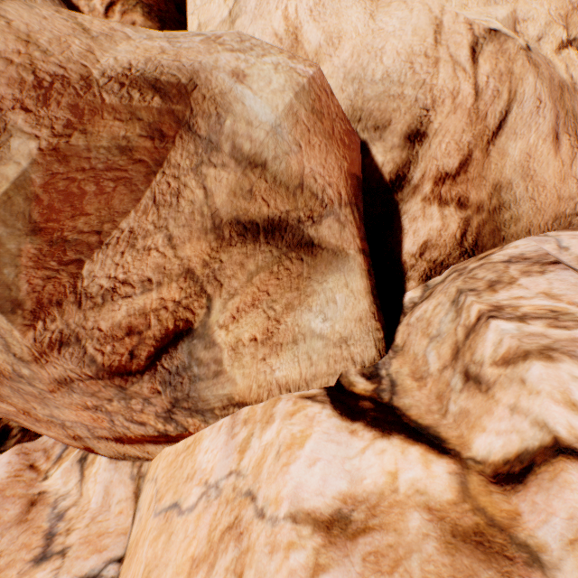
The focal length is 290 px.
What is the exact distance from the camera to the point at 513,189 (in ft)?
18.4

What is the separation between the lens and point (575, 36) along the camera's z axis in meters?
6.63

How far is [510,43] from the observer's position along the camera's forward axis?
5184 millimetres

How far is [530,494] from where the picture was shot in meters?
1.82

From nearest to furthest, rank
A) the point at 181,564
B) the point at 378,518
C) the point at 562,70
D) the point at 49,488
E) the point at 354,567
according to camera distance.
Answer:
1. the point at 354,567
2. the point at 378,518
3. the point at 181,564
4. the point at 49,488
5. the point at 562,70

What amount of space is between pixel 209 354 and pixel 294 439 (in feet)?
5.39

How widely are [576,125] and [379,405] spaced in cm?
701

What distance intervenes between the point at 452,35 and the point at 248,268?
552cm

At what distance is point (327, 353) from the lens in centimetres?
432

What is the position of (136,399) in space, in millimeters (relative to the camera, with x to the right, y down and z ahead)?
(-2131, 1549, 4047)

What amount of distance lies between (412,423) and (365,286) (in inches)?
83.9

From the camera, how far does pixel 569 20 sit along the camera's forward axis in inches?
256

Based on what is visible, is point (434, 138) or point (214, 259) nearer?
point (214, 259)

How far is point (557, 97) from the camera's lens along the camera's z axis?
18.3 ft

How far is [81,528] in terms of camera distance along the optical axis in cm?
445

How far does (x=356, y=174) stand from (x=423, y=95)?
2.26 meters

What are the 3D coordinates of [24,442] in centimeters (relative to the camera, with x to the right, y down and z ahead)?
(-548, 319, 599)

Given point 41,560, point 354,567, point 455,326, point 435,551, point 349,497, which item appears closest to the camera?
point 435,551

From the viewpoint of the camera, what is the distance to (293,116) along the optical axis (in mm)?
3848

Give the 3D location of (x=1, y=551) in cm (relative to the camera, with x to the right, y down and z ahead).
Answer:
(-418, 381, 420)

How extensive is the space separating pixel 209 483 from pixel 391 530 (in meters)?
2.26

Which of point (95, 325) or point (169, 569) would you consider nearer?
point (169, 569)

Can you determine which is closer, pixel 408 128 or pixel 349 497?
pixel 349 497
